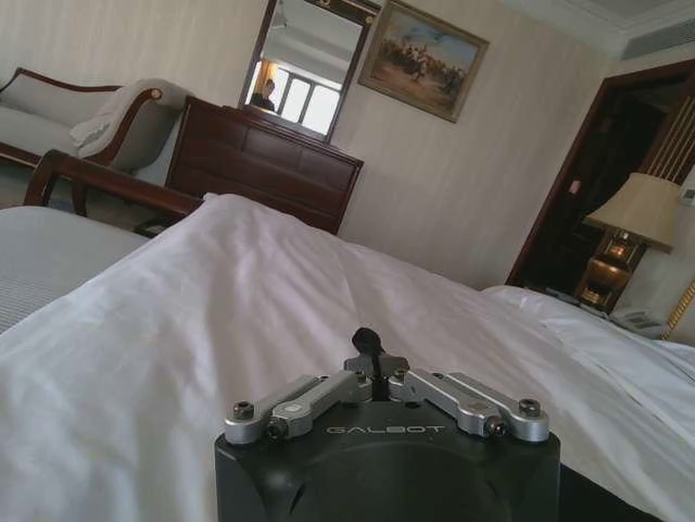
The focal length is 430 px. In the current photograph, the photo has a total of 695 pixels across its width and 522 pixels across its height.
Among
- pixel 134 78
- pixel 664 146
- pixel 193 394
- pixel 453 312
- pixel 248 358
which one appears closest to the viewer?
pixel 193 394

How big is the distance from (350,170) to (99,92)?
1.77 metres

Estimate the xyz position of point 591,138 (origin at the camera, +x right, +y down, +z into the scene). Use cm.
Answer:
(185.3, -99.1, 328.4)

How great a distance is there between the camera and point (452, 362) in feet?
2.37

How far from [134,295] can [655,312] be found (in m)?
2.50

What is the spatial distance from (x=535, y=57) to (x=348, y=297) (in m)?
3.23

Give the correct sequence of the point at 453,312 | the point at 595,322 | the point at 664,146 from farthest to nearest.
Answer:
the point at 664,146
the point at 595,322
the point at 453,312

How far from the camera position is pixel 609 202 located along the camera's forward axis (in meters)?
2.27

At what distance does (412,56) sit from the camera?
3108mm

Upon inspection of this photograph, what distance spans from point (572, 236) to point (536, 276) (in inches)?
16.46

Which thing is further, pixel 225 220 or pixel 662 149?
pixel 662 149

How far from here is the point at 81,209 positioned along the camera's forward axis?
2392 millimetres

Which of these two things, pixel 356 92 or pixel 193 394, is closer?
pixel 193 394

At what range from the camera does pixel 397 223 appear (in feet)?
11.36

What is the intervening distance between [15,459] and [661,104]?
3.86 meters

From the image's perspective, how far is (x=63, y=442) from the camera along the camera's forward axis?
29.6cm

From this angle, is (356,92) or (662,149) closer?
(662,149)

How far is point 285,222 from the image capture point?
1.23 m

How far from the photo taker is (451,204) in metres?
3.46

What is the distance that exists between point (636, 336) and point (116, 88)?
329.1cm

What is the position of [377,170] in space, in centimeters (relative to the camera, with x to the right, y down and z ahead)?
(20.5, -75.3, 333.0)

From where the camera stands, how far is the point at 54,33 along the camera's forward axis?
2851 mm

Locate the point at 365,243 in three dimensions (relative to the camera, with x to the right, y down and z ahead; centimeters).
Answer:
(11.7, -19.5, 347.9)
